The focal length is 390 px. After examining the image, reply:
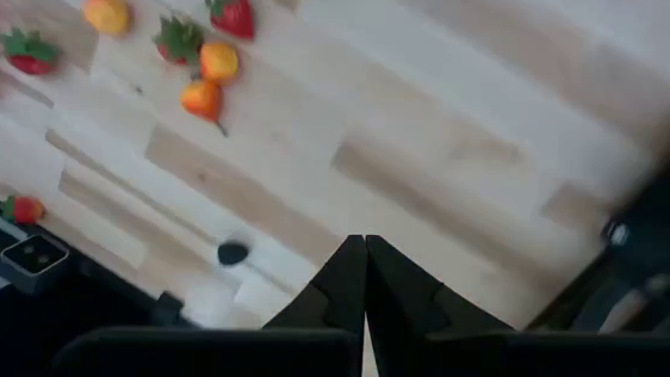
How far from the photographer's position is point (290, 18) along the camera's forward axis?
11.42 inches

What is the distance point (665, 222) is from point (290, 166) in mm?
274

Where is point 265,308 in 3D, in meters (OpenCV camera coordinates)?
(-0.069, 0.118, 0.383)

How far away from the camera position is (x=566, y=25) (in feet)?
0.84

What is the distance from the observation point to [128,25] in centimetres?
31.6

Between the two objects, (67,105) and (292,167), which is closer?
(292,167)

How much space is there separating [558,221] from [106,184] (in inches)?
15.88

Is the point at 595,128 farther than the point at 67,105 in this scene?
No

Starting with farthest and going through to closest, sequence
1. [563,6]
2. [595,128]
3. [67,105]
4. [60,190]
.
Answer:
[60,190], [67,105], [595,128], [563,6]

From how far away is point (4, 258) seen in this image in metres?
0.36

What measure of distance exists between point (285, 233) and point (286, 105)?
114mm

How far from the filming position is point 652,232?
0.886ft

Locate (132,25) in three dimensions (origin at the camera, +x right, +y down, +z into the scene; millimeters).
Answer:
(-168, -135, 316)

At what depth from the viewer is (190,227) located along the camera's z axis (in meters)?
0.37

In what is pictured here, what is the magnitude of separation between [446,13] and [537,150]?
12.0cm

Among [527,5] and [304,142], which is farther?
[304,142]

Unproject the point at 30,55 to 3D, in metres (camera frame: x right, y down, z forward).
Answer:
(-0.253, -0.110, 0.314)

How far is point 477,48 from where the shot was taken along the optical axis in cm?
27.2

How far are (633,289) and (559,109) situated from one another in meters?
0.14

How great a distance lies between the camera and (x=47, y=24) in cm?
33.1

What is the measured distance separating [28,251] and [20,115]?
0.13 meters

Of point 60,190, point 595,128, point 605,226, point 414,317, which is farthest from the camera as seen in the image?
point 60,190

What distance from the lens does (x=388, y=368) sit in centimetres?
8.0
